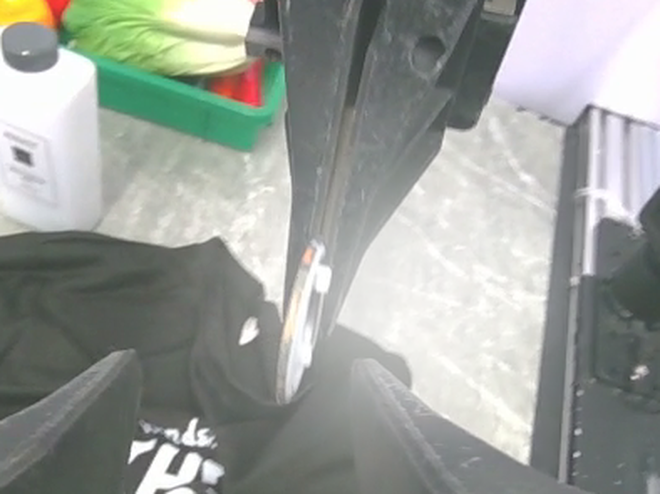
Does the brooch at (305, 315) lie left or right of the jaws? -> right
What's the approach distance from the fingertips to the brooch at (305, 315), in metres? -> 0.019 m
